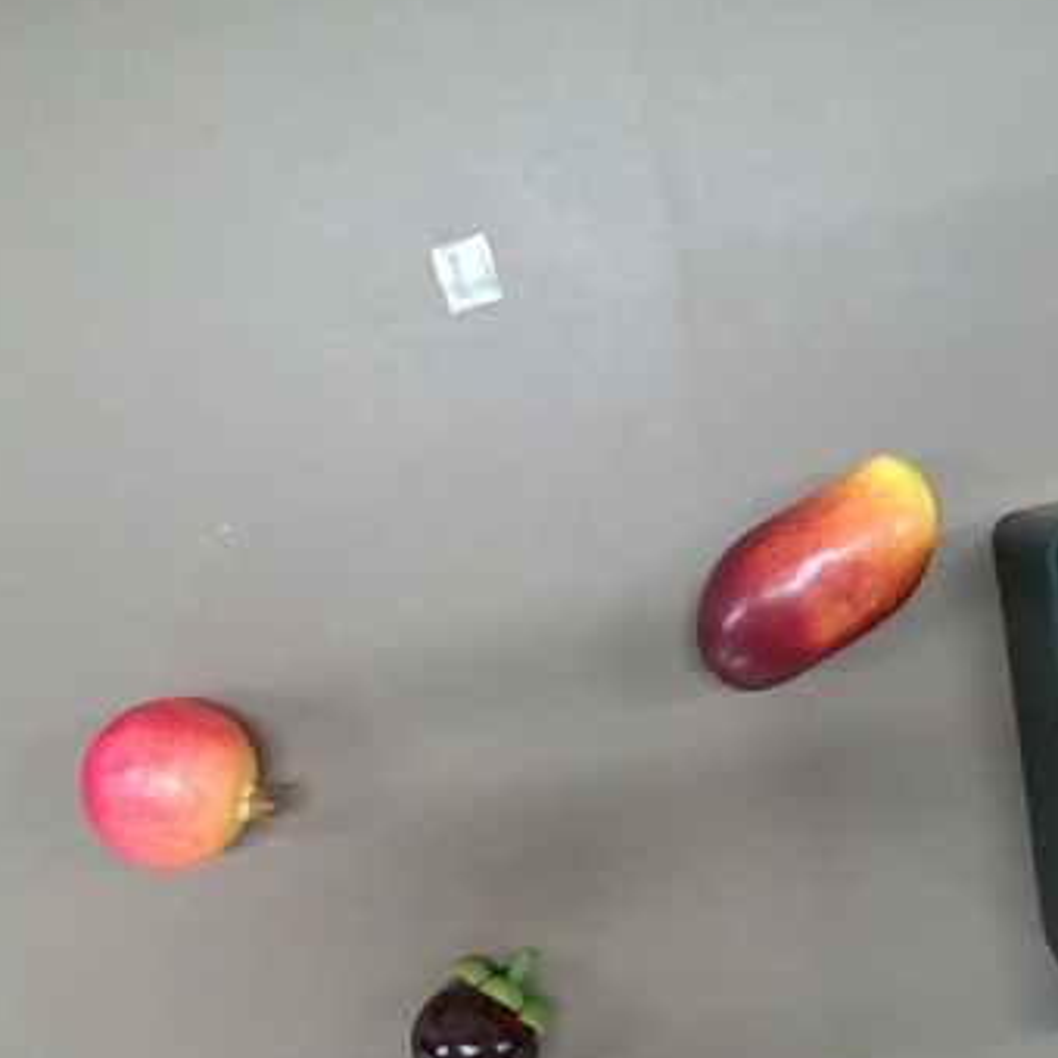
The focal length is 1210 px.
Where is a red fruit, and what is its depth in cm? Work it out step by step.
Location: (172, 788)
Edge pixels: (91, 822), (250, 743)
Apparent span = √((250 − 91)² + (822 − 743)²) = 178 px
Actual span ≈ 7.7 cm
Distance from the camera = focal length × actual span ÷ apparent span = 1210 × 7.7 ÷ 178 = 52.3 cm
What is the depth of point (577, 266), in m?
0.534
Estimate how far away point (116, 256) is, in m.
0.544
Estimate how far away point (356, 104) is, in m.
0.524
